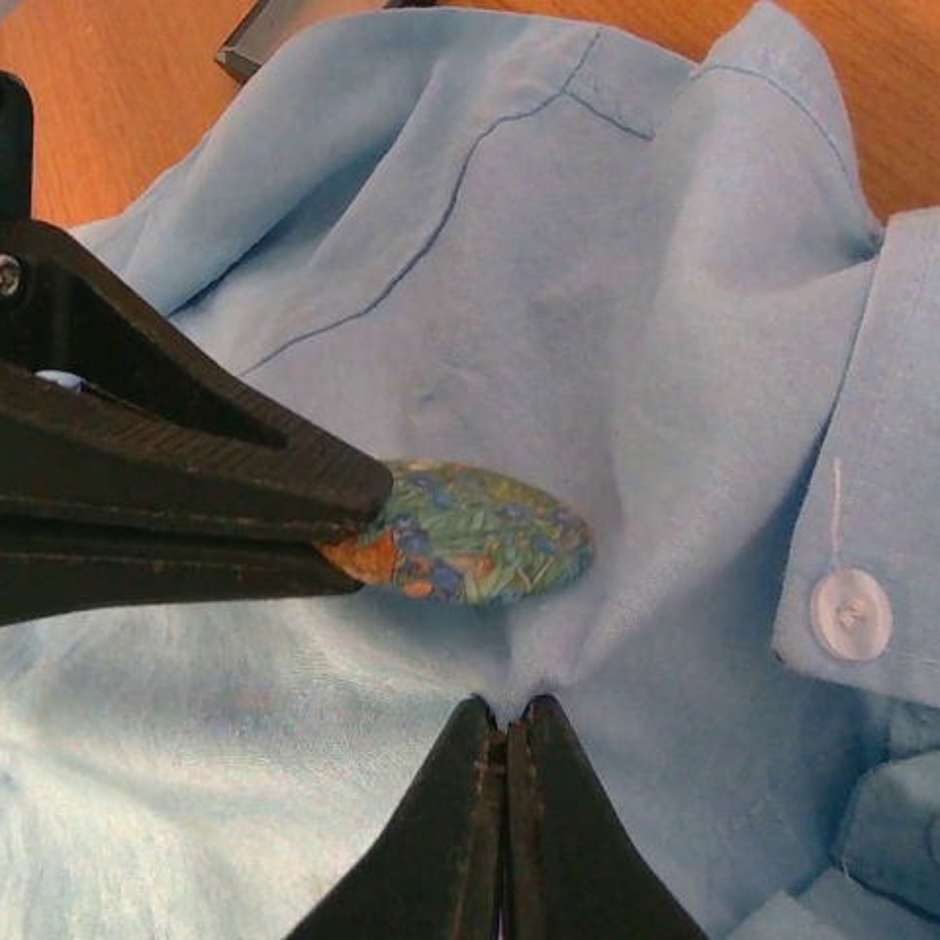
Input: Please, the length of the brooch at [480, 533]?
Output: Approx. 2.9 centimeters.
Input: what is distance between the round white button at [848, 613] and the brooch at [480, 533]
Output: Approx. 4.8 centimeters.
